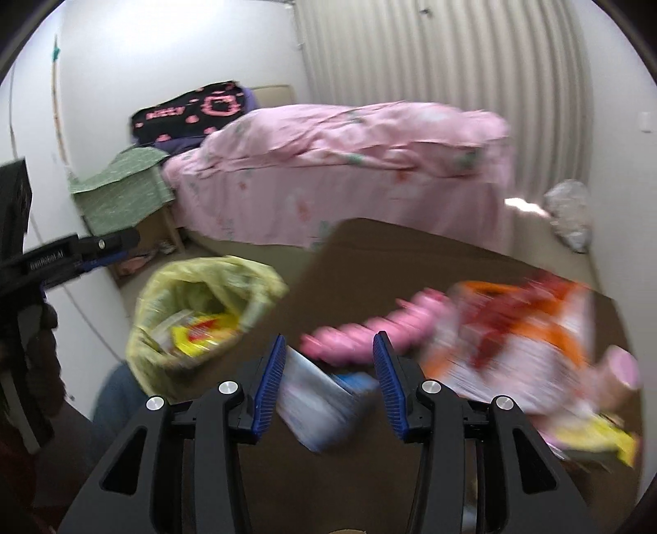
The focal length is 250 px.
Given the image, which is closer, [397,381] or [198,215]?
[397,381]

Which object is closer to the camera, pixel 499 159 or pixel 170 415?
pixel 170 415

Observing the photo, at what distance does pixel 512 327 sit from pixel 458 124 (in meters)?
0.339

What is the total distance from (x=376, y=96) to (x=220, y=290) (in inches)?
94.30

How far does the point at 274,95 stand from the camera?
1.946 metres

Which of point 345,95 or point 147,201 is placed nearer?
point 147,201

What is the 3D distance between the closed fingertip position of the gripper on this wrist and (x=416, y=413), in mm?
68

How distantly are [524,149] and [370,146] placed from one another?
1.843m

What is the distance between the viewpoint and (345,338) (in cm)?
21.5

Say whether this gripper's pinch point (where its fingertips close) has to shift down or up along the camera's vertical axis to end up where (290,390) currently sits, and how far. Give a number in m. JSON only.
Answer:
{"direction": "down", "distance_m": 0.049}

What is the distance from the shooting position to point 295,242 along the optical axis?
0.799 metres

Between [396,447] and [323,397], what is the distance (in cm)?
7.2

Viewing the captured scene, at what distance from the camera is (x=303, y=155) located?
0.588 meters

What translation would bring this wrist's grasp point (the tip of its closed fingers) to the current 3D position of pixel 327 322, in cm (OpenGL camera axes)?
(-0.3, -1.1, -13.0)

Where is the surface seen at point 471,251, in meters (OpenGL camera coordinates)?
(0.220, 0.038, -0.348)

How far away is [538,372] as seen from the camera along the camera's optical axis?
0.132 m

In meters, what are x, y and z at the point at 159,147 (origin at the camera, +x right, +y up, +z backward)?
(-1.186, 0.904, -1.319)

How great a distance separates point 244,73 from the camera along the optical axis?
5.584ft

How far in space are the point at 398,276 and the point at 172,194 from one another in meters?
1.585

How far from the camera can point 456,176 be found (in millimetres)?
391

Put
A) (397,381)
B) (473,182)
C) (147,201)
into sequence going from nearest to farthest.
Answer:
(397,381), (473,182), (147,201)

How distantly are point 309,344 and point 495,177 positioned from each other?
476 mm

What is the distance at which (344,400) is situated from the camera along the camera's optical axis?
154mm

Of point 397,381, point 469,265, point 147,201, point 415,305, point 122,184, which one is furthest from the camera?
point 147,201

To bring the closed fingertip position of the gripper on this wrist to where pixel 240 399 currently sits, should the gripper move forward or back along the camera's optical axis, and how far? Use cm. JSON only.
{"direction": "back", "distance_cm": 5.8}

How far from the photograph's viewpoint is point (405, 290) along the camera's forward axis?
0.290 m

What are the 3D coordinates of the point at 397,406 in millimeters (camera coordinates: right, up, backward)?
(22, -42, -72)
